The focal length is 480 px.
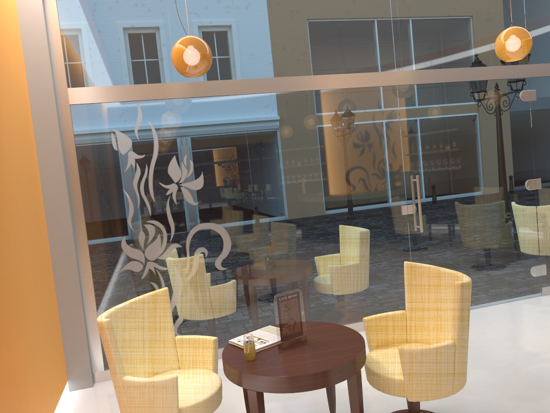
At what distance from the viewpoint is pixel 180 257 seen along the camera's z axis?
4465mm

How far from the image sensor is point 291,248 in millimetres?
4733

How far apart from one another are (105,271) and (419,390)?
9.45ft

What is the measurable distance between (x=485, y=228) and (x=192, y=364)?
11.9ft

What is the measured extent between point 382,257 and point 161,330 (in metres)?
2.59

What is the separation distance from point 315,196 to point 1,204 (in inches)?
110

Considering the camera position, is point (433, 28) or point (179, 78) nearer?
point (179, 78)

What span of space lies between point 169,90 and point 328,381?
2979mm

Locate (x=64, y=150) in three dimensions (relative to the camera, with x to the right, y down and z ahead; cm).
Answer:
(-184, -49, 416)

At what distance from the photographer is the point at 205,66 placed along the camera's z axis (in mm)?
3442

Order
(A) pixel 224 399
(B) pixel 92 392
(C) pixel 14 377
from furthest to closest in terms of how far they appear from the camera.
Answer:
(B) pixel 92 392 → (A) pixel 224 399 → (C) pixel 14 377

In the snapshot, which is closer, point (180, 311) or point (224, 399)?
point (224, 399)

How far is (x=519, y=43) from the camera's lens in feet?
13.2

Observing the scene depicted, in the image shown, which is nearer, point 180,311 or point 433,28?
point 180,311

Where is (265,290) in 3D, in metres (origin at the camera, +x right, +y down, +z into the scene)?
(-0.09, 0.82, 4.69)

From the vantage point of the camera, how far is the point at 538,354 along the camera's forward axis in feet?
13.1

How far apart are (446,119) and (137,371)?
12.9ft

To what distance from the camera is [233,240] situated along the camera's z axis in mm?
4584

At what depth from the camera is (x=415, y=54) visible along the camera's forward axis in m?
4.98

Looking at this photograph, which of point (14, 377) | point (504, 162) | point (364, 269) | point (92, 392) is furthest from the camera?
point (504, 162)

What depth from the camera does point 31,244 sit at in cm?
355

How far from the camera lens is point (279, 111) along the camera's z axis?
4.64 meters

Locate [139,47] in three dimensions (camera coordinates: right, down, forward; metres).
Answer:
(-1.22, -1.43, 4.29)
